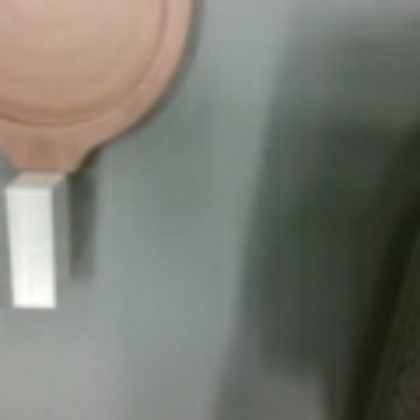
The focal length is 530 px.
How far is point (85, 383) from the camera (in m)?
0.316
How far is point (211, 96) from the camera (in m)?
0.262
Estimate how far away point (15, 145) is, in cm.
25.9
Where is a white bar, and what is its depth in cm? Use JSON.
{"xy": [36, 204], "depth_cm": 23.9}
